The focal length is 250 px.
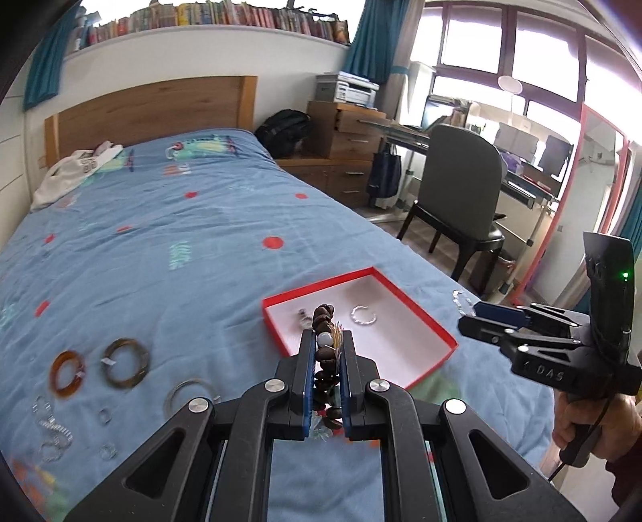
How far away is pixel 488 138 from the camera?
1.214 metres

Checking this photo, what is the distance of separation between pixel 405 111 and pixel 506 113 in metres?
0.832

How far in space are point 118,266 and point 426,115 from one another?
81.70 inches

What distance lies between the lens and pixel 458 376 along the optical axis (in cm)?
29.8

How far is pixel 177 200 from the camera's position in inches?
24.33

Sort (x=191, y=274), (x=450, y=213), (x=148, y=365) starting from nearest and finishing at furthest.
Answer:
(x=148, y=365)
(x=191, y=274)
(x=450, y=213)

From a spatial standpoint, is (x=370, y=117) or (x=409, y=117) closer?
(x=370, y=117)

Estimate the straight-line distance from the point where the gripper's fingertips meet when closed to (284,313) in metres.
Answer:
0.243

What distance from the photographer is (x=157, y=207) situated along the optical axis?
57.6cm

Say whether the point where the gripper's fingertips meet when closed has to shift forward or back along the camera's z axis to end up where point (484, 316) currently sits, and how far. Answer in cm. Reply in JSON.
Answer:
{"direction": "forward", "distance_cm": 6.8}

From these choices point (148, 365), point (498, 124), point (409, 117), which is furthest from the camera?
point (409, 117)

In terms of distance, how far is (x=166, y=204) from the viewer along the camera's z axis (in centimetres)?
59.1

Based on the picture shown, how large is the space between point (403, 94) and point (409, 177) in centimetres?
71.1

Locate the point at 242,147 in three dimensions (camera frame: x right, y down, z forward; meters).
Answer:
(-0.441, -0.664, 1.132)

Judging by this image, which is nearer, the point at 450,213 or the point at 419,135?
the point at 450,213

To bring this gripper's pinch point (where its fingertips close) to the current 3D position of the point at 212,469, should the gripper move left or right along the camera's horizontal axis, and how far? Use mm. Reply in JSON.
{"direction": "left", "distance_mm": 32}

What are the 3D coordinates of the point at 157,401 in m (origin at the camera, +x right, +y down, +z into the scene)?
(-0.198, 0.150, 0.211)

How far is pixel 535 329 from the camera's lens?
16.4cm

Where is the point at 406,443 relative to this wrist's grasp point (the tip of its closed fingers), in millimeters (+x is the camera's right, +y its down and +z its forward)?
(20, 8, -82)

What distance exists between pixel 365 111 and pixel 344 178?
54.5cm

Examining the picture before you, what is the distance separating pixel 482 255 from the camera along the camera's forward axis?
1253 mm

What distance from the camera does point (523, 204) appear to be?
81.8 centimetres

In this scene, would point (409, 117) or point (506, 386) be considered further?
point (409, 117)

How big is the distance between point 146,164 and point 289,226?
0.933 metres

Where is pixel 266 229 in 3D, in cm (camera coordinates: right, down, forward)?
(-13.8, -10.2, 55.4)

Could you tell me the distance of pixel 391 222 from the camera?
191.6cm

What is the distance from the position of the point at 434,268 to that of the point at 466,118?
1395mm
